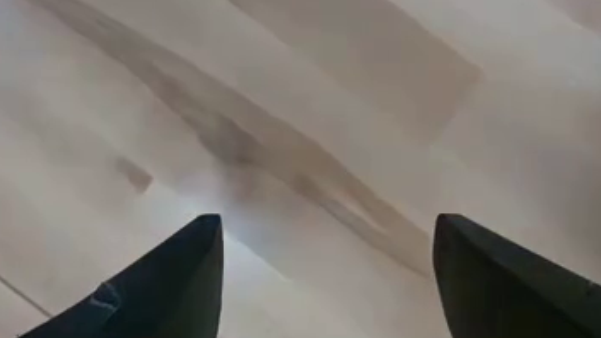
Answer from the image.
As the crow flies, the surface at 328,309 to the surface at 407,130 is 9.2 centimeters.
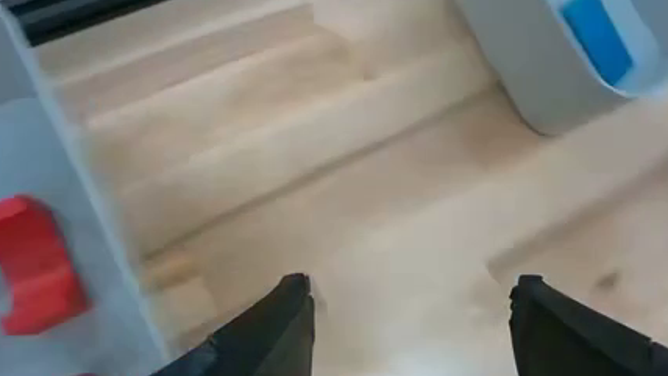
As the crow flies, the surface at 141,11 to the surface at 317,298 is 20.1 centimeters.
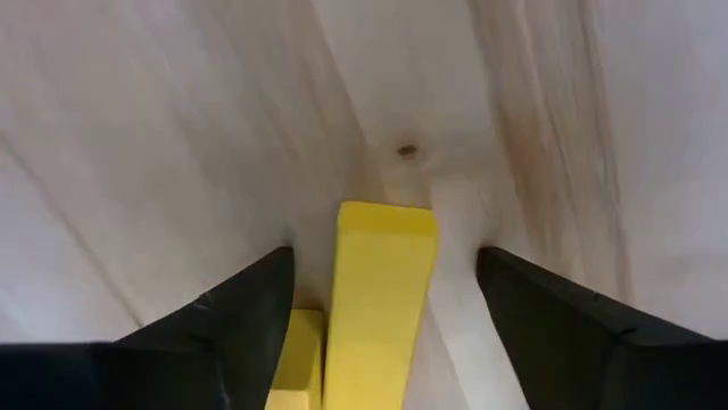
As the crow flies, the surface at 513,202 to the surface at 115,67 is 9.4 centimeters.
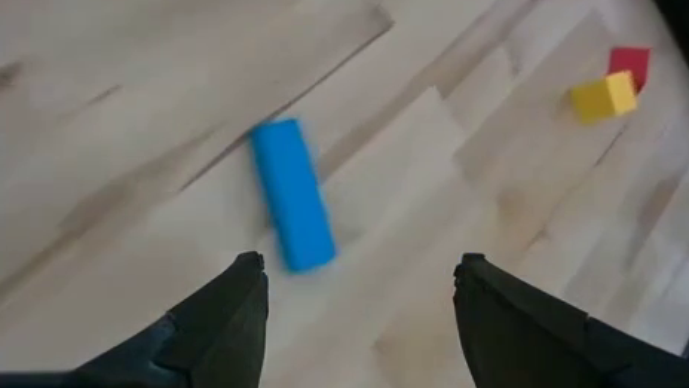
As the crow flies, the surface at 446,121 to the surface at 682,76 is 30.1 centimeters.
